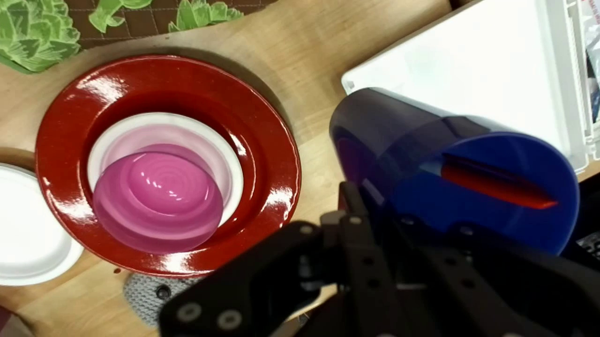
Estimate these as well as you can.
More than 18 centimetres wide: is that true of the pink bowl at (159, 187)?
No.

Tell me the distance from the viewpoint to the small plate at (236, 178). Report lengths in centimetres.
36.3 centimetres.

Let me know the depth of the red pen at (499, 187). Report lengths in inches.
6.7 inches.

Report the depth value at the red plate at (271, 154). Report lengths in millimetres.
357 millimetres.

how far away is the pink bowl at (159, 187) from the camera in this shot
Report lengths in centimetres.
37.0 centimetres.

